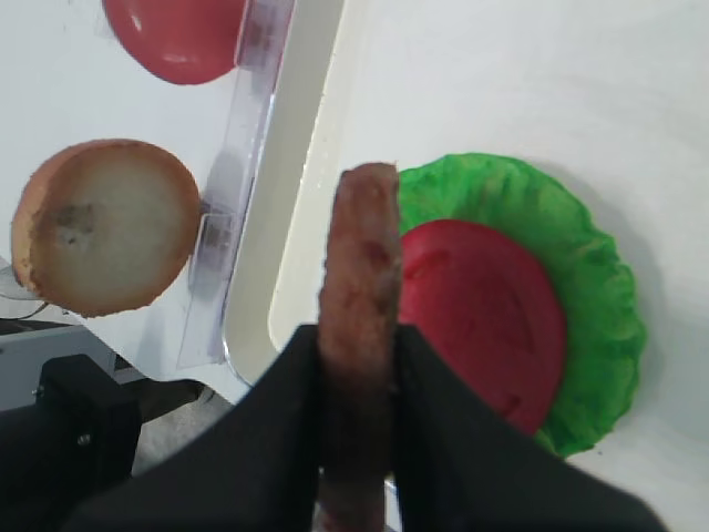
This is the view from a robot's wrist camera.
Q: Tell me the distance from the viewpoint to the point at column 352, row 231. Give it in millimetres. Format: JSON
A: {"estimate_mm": 99}
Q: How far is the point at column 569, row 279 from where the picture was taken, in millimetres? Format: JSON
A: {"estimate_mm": 183}
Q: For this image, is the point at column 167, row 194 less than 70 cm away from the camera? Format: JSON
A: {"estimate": true}
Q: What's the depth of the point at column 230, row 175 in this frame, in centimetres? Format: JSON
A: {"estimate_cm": 30.8}
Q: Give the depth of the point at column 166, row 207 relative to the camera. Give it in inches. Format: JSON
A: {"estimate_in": 11.8}
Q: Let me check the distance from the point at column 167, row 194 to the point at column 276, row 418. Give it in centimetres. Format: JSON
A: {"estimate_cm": 24.3}
